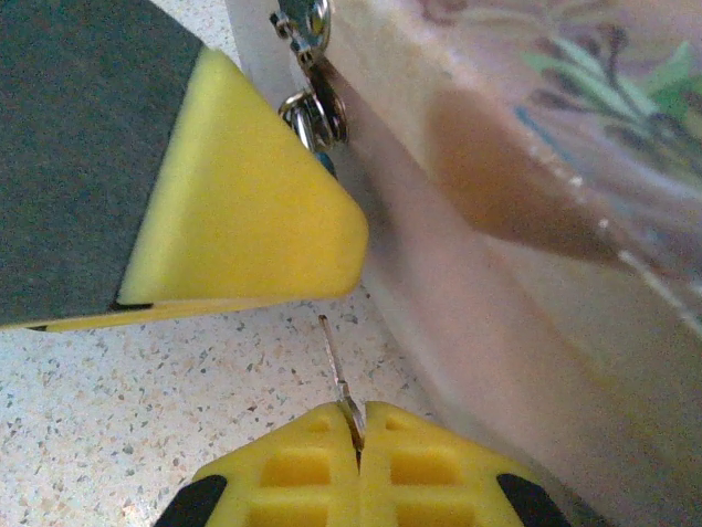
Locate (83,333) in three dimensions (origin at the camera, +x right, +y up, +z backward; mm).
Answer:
(-116, -30, -187)

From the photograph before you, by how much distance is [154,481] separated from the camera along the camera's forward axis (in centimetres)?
15.0

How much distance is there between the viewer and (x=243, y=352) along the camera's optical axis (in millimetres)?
166

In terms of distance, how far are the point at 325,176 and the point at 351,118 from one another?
1.11 inches

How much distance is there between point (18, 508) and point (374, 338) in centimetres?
14.3

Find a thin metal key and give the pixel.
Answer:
[342,379]

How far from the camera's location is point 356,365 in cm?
15.5

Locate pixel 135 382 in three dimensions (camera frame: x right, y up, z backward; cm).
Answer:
(-8.5, -4.7, -17.0)

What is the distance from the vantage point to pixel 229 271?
5.7 cm

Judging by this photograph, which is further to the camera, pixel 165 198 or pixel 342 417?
pixel 342 417

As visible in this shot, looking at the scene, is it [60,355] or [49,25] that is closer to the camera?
[49,25]

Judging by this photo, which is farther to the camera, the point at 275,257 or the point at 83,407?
the point at 83,407

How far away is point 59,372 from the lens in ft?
0.59

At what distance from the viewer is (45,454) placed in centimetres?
16.3

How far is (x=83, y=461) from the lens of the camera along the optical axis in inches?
6.24

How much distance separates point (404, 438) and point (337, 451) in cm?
1.2

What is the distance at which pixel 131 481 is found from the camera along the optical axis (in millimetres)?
152
